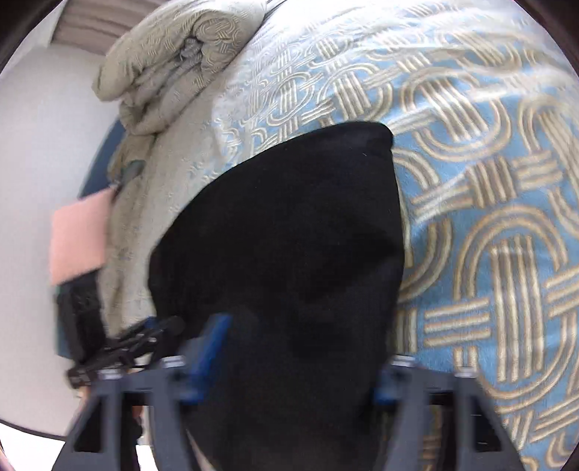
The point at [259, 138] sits 9in from the camera.
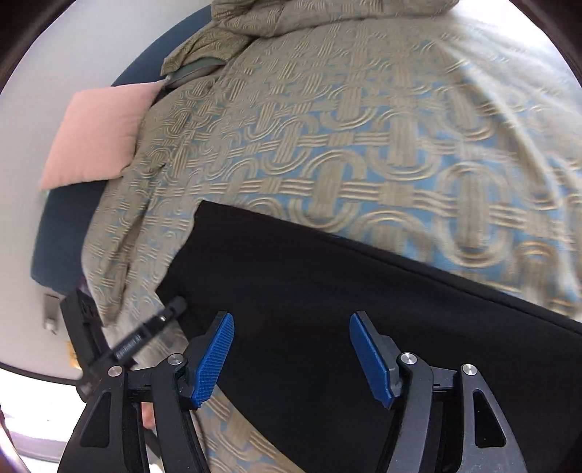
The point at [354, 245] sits 6in from the camera.
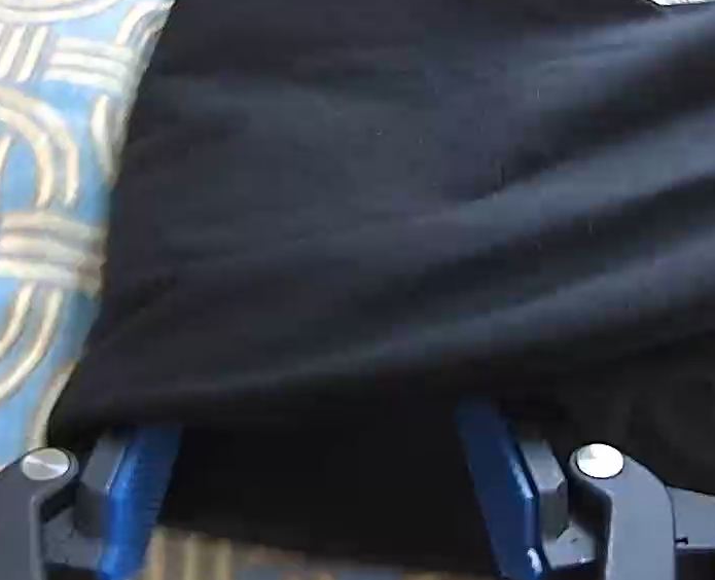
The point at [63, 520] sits 3in from the camera.
